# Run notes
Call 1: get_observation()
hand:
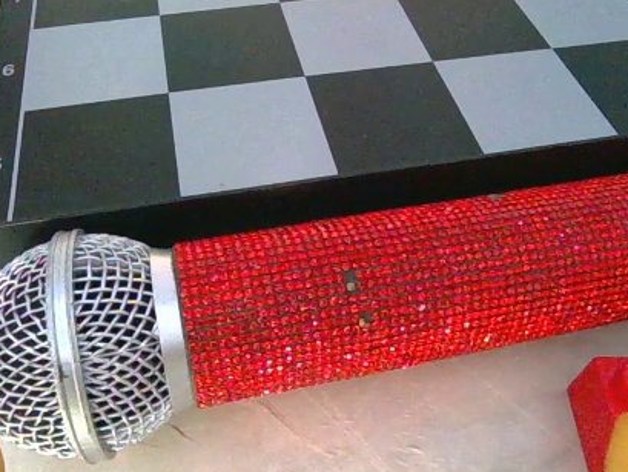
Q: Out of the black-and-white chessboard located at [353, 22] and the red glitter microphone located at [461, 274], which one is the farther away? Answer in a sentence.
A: Of the two, the black-and-white chessboard located at [353, 22] and the red glitter microphone located at [461, 274], the farther is the black-and-white chessboard.
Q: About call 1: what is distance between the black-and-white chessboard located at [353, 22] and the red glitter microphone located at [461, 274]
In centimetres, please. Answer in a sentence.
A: A straight line from the black-and-white chessboard located at [353, 22] to the red glitter microphone located at [461, 274] would be 9.8 centimetres long.
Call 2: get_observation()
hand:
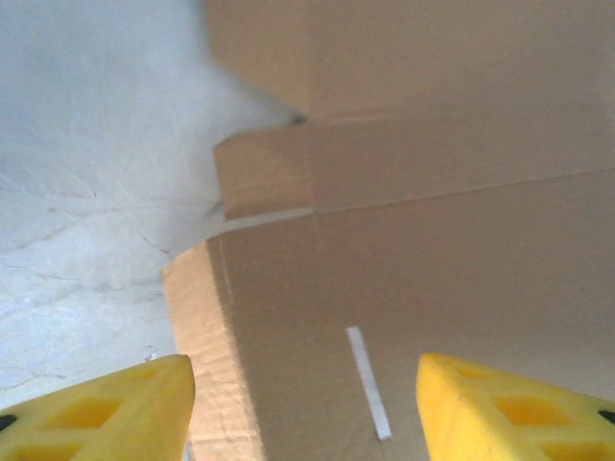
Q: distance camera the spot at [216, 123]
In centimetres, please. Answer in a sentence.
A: Judging by eye, the spot at [216, 123] is 16.9 centimetres from the camera.
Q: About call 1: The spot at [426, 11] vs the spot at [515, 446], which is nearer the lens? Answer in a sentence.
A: Measured from the camera, the closer of the spot at [426, 11] and the spot at [515, 446] is the spot at [515, 446].
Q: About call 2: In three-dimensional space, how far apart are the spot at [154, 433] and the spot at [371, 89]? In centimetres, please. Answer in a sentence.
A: Between the spot at [154, 433] and the spot at [371, 89], the distance is 18.1 centimetres.
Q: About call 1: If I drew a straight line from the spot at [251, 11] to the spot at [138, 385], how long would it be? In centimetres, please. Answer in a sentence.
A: The distance from the spot at [251, 11] to the spot at [138, 385] is 12.8 centimetres.
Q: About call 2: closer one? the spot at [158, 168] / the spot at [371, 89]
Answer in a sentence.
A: Weighing the spot at [158, 168] against the spot at [371, 89] for camera distance, the nearer is the spot at [158, 168].
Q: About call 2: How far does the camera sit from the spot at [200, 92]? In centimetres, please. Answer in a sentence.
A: Seen from the camera, the spot at [200, 92] lies at a depth of 16.2 centimetres.
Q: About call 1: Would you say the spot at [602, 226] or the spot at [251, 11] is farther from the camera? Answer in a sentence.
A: From the camera's viewpoint, the farther of the spot at [602, 226] and the spot at [251, 11] is the spot at [251, 11].
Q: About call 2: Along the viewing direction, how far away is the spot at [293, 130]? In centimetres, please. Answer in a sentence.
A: Along the camera's viewing axis, the spot at [293, 130] is 18.6 centimetres out.
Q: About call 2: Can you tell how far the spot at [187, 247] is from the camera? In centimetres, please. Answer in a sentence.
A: The picture puts the spot at [187, 247] at a depth of 18.2 centimetres.
